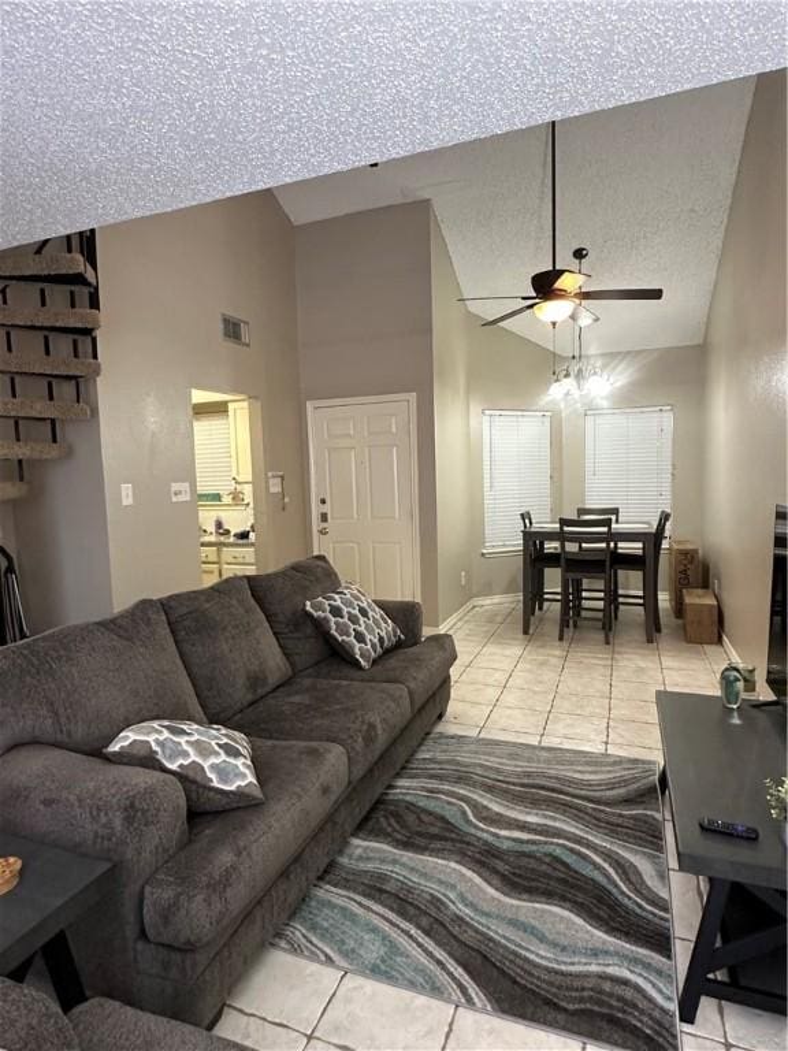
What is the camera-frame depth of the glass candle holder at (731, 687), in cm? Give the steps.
Opposite edges: (730, 664), (730, 710)
Actual span parallel to the image plane ≈ 18.8 cm
Span in pixels = 710 − 664 = 46 px
Focal length ≈ 610 px
Depth = focal length × actual span / span in pixels = 610 × 18.8 / 46 = 249.3 cm
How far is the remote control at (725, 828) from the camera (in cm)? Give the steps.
Opposite edges: (698, 823), (759, 835)
Actual span parallel to the image plane ≈ 16.7 cm
Span in pixels = √((759 − 698)² + (835 − 823)²) = 62 px
Depth = focal length × actual span / span in pixels = 610 × 16.7 / 62 = 164.3 cm
